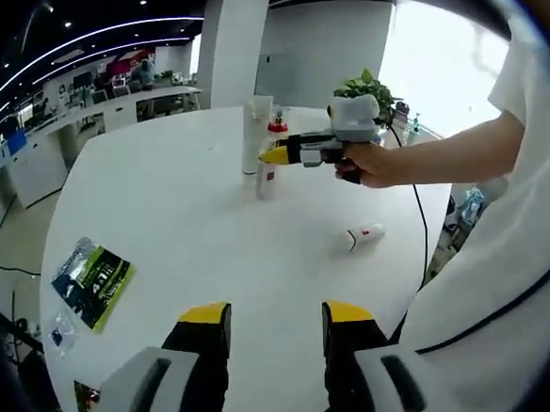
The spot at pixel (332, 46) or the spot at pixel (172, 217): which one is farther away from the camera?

the spot at pixel (332, 46)

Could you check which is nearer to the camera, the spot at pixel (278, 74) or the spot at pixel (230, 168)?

the spot at pixel (230, 168)

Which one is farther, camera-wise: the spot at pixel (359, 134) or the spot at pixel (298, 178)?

the spot at pixel (298, 178)

